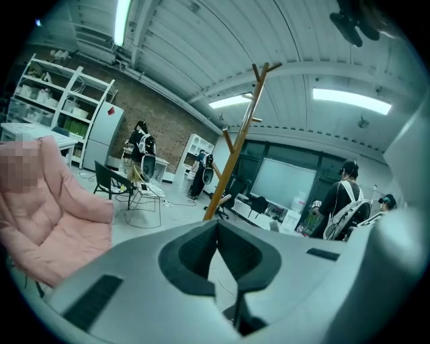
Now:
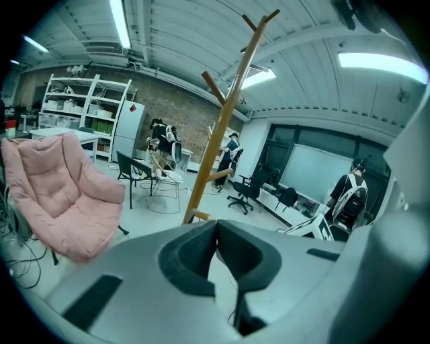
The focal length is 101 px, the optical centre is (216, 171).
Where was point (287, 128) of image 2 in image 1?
[258, 144]
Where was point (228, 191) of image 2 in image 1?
[204, 202]
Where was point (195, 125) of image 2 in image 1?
[172, 135]
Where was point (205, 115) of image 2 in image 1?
[182, 126]
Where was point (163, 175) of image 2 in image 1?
[144, 188]
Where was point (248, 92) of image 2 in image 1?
[227, 109]
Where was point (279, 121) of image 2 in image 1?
[251, 137]
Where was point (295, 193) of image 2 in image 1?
[266, 201]
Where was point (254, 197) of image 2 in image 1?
[229, 206]
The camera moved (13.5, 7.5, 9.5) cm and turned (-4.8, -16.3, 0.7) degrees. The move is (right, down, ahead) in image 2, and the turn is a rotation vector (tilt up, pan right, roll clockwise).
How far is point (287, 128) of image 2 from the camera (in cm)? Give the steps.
In image 1: (258, 144)
Lens distortion: too large to triangulate
Depth ~ 254.5 cm
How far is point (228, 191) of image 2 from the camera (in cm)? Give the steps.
In image 1: (204, 202)
Lens distortion: small
Corrected for the turn = (204, 202) rotated by (4.8, 16.3, -0.7) degrees = (233, 193)
Disparity in x = 233 - 228 = 5 px, too small to triangulate
Depth ~ 277.9 cm
